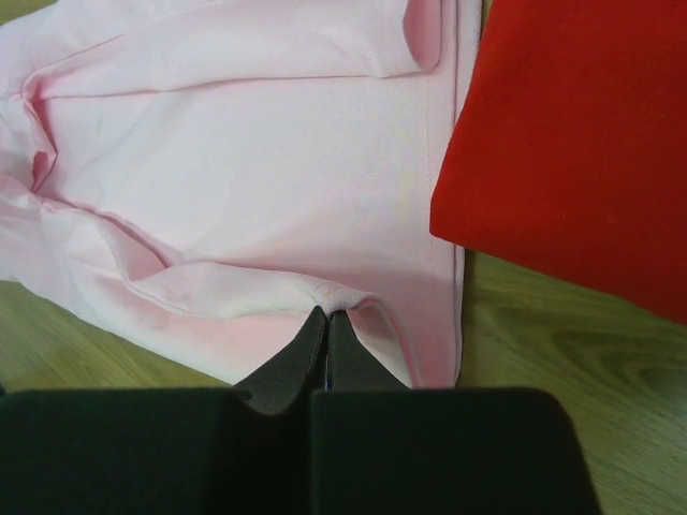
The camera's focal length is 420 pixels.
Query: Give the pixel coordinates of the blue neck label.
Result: I can't find the blue neck label in this picture.
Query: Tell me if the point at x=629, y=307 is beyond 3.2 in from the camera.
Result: yep
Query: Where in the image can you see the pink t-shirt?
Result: x=236, y=140
